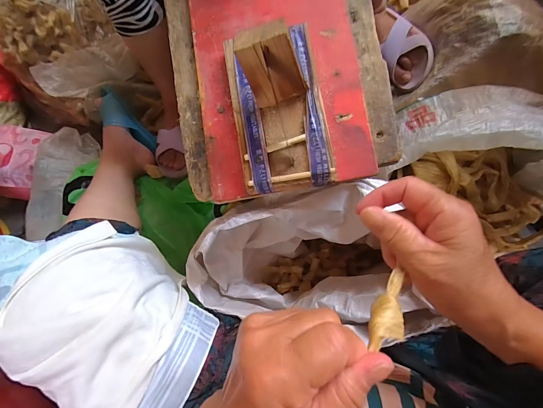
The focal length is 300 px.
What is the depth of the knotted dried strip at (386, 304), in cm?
19.1
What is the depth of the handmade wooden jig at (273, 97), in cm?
26.6
